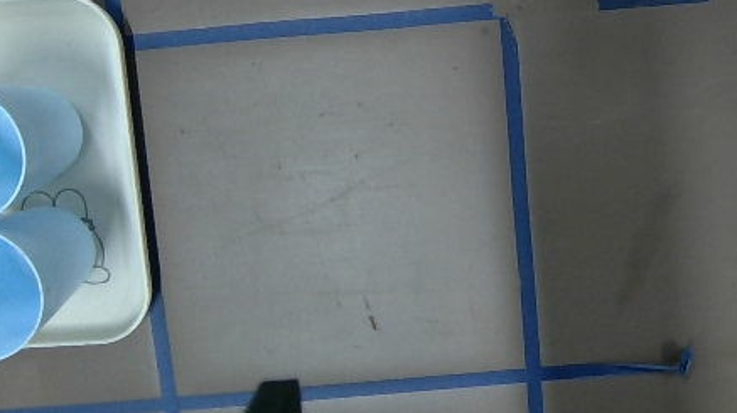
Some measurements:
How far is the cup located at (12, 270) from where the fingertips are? 417 millimeters
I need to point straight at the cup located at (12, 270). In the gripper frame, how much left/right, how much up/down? left: 290 millimeters; down: 70 millimeters
